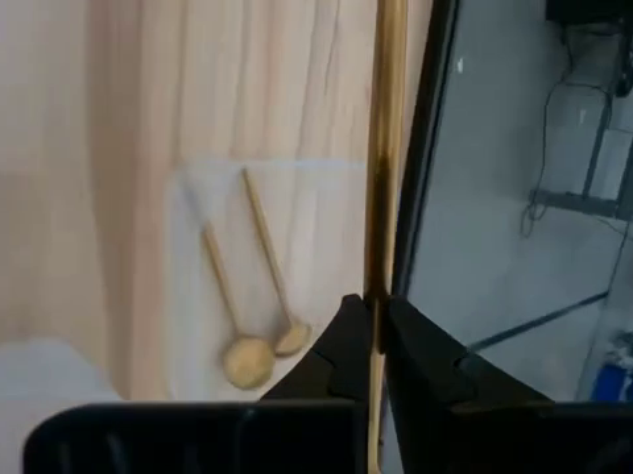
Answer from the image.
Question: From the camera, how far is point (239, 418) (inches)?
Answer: Maybe 1.4 inches.

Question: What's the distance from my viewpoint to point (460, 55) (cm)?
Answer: Around 173.6 centimeters.

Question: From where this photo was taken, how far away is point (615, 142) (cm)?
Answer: Maybe 256.6 centimeters.

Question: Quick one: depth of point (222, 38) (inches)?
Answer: 10.7 inches from the camera.

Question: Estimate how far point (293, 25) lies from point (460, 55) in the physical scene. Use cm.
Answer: Best guess: 167.2 centimeters.

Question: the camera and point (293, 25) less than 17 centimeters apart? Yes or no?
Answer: No

